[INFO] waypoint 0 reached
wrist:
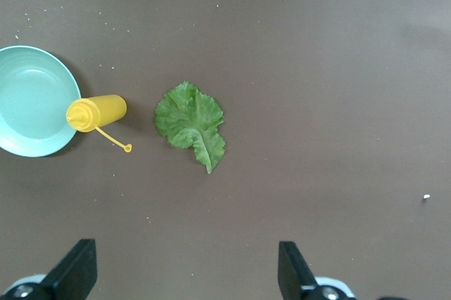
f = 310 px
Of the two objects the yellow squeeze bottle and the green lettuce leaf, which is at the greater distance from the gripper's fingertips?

The green lettuce leaf.

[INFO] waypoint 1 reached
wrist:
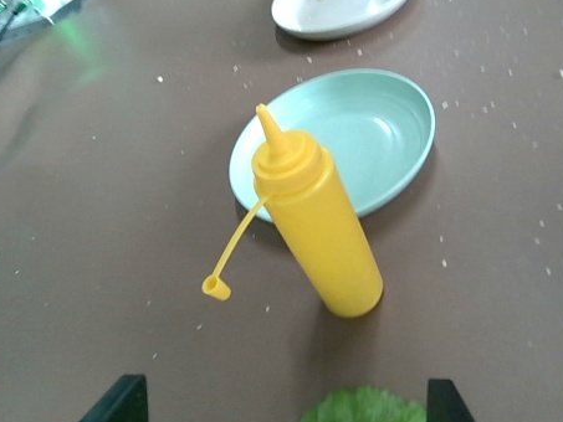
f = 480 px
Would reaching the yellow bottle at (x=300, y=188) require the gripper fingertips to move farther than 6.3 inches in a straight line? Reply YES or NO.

NO.

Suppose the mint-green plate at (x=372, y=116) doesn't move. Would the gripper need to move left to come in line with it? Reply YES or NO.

NO.

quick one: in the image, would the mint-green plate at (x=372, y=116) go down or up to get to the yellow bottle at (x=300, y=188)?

Down.

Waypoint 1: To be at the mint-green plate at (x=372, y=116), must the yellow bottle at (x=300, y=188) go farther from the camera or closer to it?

Farther.

